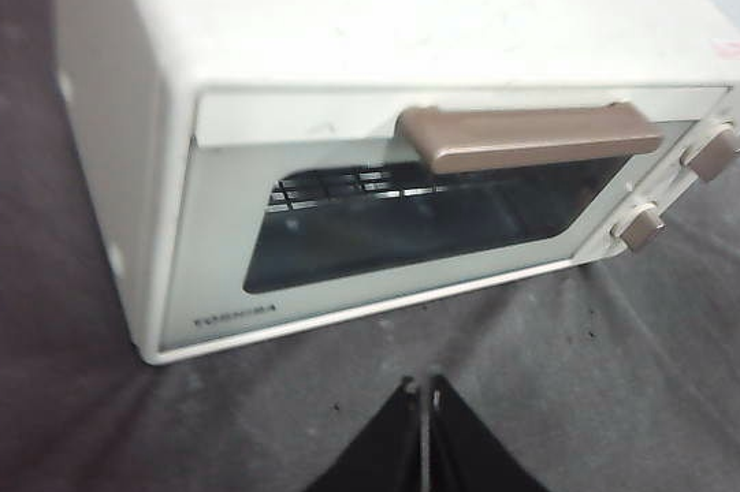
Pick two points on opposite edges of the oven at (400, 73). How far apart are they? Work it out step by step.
Real span ~ 38.1 cm
Edge pixels: (78, 148), (708, 2)
Span in the image = sqrt((708 - 78)**2 + (148 - 2)**2) = 647 px
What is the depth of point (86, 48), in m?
0.28
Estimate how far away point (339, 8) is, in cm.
22.5
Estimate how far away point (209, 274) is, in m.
0.27
